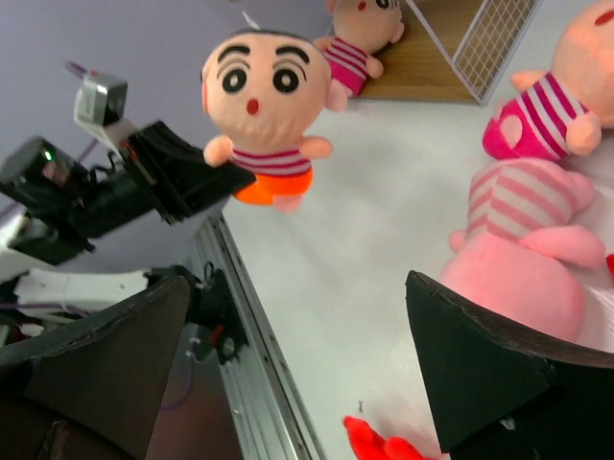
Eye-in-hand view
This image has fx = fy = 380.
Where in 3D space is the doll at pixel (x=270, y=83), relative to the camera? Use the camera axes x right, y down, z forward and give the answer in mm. (-32, -123, 313)
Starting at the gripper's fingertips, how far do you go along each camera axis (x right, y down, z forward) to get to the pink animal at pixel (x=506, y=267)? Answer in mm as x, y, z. (159, 8, 146)
